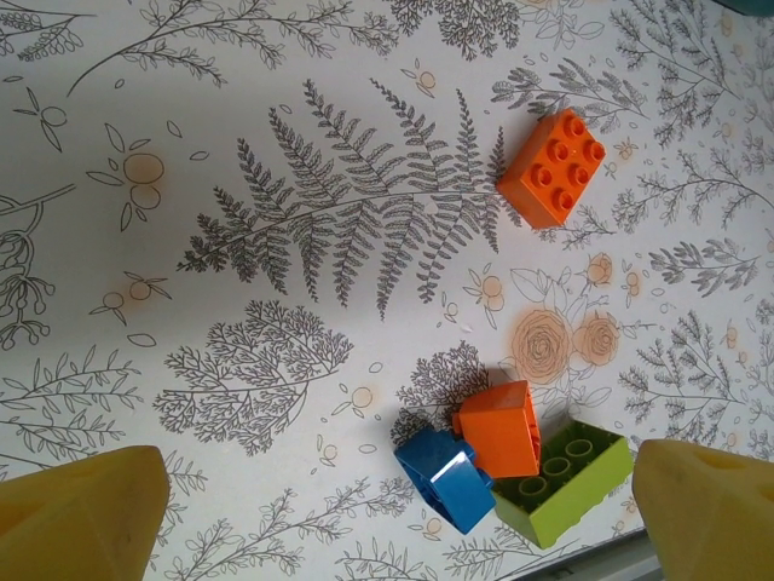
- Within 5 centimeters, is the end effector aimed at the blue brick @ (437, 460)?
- no
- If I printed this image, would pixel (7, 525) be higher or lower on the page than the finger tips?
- lower
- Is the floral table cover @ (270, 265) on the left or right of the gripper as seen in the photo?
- left
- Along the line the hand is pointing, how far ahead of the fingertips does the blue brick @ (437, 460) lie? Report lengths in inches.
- 2.8 inches
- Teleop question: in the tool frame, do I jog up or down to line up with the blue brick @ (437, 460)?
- down
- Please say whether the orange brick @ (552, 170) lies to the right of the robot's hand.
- yes
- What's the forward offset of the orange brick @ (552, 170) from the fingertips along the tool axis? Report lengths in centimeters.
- 15.2 centimeters
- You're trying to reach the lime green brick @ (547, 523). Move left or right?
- right
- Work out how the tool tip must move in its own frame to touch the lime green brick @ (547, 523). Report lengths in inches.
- right 2.6 inches, down 4.3 inches and forward 2.8 inches
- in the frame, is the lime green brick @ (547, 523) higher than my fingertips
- no
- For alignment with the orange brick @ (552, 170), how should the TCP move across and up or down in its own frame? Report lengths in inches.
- right 2.8 inches and up 1.1 inches
